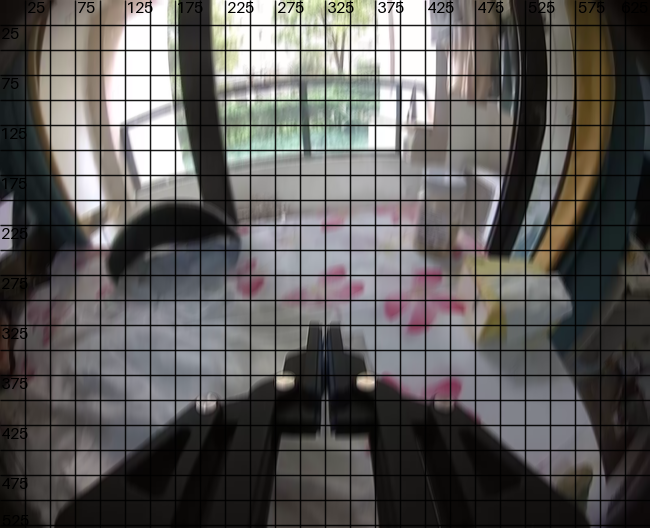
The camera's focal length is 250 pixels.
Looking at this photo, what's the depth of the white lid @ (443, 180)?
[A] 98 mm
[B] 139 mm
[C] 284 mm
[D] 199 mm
[C]

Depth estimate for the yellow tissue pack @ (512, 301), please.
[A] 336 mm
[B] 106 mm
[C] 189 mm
[C]

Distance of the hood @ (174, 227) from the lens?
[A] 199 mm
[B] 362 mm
[B]

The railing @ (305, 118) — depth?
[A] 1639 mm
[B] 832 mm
[A]

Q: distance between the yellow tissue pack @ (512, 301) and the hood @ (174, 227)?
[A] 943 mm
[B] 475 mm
[B]

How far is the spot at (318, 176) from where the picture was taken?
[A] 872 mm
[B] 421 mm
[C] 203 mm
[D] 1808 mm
[D]

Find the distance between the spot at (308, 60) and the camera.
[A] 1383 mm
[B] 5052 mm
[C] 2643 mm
[A]

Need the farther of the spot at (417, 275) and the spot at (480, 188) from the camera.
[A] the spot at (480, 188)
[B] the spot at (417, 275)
[A]

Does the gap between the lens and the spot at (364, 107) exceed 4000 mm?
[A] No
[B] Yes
[A]

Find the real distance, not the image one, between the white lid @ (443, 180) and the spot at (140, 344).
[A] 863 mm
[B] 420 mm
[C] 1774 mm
[B]

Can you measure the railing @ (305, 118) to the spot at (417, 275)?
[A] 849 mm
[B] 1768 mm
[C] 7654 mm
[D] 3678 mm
[B]

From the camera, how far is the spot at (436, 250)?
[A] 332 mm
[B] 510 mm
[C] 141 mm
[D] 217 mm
[A]

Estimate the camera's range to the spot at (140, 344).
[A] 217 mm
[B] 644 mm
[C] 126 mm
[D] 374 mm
[A]

